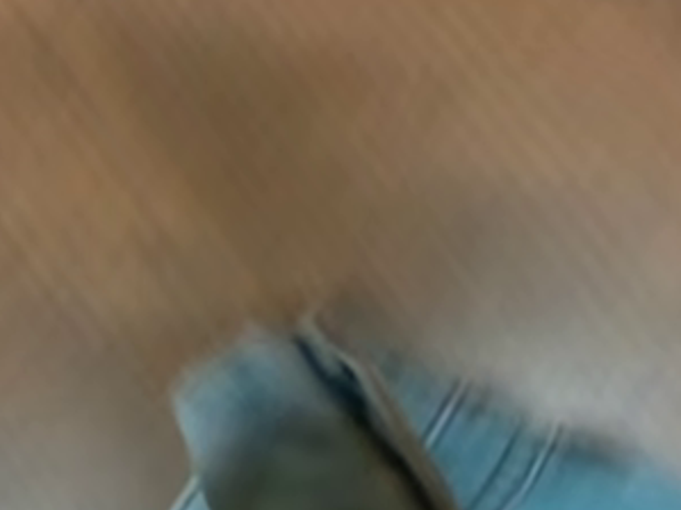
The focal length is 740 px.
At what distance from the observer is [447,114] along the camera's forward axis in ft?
0.641

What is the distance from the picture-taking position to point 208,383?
0.612 feet

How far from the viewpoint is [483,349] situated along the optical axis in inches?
7.47

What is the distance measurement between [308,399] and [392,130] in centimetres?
7.2

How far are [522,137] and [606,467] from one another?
8.9 cm

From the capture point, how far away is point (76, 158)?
19.2 centimetres

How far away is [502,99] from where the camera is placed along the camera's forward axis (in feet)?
0.643

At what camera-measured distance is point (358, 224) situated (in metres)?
0.192

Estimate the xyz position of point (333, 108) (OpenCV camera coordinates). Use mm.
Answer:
(-2, -37, 195)

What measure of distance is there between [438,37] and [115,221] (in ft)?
0.315

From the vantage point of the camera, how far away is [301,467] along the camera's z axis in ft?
0.567

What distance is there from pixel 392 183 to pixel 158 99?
0.209ft

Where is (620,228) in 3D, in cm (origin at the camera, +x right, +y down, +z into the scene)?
(7.4, -0.7, 19.4)

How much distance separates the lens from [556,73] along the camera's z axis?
19.7 centimetres

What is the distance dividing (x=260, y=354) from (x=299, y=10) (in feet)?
0.292

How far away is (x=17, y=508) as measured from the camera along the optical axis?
18.3 cm

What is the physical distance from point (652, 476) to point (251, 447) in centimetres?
10.5

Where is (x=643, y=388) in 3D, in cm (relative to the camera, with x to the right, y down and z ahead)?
(8.0, 3.5, 19.0)
